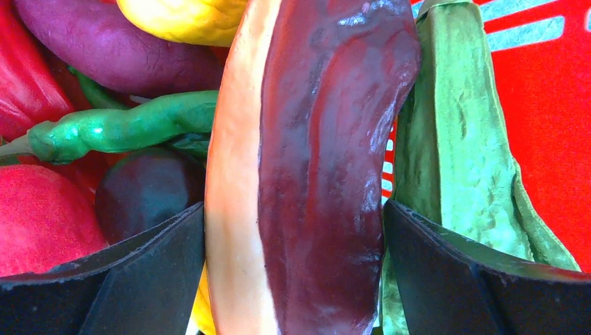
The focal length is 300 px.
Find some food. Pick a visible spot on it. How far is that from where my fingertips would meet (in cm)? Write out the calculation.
Where the fingertips would meet: at (296, 206), depth ≈ 14.9 cm
Food: at (294, 241), depth ≈ 11.8 cm
Ahead = object depth - fingertip depth = 11.8 - 14.9 = -3.1 cm
Right of the fingertips ≈ 0.0 cm
Down from the fingertips ≈ 1.0 cm
Total distance = √(ahead² + right² + down²) = √((-3.1)² + 0.0² + 1.0²) = 3.3 cm
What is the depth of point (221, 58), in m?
0.184
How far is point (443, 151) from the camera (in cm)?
11.6
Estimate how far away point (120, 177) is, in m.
0.143
